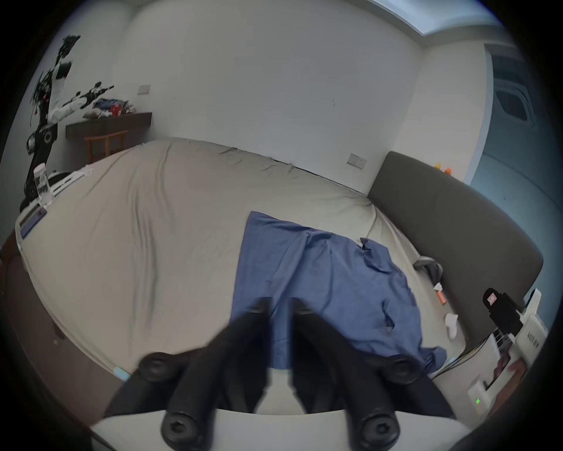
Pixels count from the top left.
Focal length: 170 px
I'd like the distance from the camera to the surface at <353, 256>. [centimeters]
51.0
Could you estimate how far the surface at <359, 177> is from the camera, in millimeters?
1423
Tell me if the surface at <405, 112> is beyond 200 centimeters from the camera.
No.
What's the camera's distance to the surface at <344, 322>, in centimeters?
31.8
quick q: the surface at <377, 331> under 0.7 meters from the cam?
Yes.
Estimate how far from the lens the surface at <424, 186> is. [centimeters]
78.9
